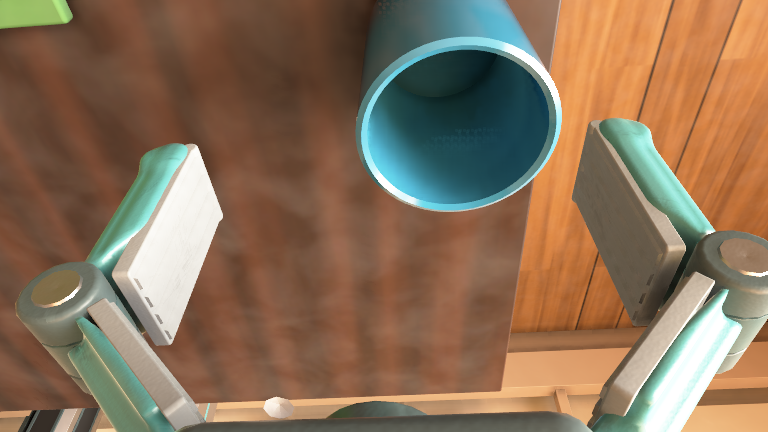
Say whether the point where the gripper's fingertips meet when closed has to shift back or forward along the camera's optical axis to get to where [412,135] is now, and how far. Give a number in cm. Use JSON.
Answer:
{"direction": "forward", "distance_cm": 9.1}

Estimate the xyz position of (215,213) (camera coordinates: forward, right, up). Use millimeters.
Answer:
(138, -45, 1)

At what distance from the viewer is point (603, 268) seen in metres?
1.51

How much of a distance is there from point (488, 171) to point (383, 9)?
76 millimetres

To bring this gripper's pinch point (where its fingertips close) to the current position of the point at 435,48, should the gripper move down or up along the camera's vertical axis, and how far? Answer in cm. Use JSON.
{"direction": "up", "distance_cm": 3.8}

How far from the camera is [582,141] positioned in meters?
1.21

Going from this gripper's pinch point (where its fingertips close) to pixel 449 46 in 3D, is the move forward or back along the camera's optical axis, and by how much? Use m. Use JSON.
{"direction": "forward", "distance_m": 0.019}

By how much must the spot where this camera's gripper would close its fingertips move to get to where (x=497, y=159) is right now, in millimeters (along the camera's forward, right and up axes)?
(70, 43, 10)

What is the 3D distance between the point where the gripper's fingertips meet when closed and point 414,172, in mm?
73

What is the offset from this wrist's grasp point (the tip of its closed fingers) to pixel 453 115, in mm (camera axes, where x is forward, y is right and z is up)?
(106, 30, 35)

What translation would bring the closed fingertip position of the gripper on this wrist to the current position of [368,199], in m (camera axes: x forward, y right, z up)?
(0.172, -0.011, -0.003)

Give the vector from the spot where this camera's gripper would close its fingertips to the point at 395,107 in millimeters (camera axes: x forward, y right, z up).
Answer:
(98, 3, 37)

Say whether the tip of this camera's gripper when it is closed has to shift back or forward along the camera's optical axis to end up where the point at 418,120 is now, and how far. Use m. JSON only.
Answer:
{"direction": "forward", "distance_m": 0.102}

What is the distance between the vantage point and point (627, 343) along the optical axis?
1660 mm

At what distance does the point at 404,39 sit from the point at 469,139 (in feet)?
0.23

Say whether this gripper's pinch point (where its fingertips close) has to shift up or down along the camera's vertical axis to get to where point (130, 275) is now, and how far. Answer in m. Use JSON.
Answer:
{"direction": "down", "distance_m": 0.024}

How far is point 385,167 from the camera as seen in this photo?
195 mm

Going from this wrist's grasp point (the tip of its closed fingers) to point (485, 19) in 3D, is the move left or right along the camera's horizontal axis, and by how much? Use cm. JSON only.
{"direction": "right", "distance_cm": 3.1}

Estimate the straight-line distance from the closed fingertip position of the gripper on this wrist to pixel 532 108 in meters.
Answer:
0.08

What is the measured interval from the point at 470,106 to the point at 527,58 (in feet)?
0.27
